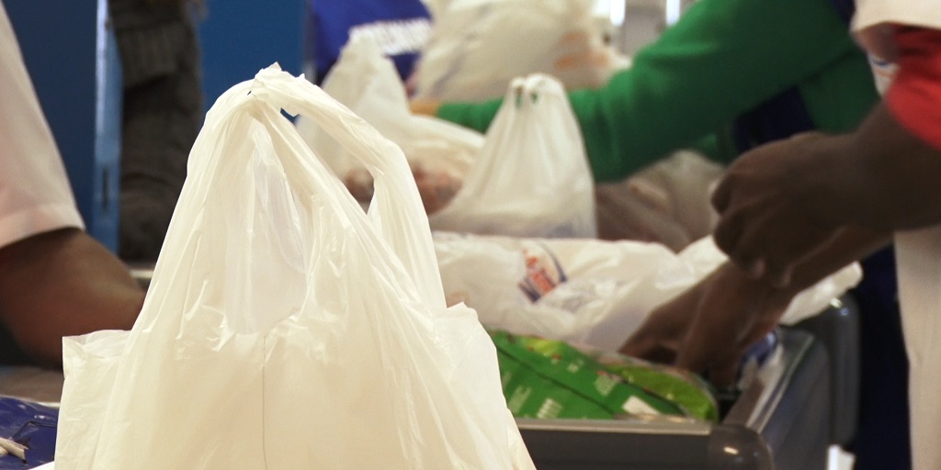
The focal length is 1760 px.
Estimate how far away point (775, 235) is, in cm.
165.0
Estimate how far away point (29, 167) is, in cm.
149.2
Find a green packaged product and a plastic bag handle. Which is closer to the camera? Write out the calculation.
Green packaged product: pixel (567, 384), depth ≈ 157.8 cm
Plastic bag handle: pixel (379, 162), depth ≈ 111.0 cm
Compare the depths: 111.0 < 157.8
Answer: plastic bag handle
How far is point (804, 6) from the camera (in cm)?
194.0
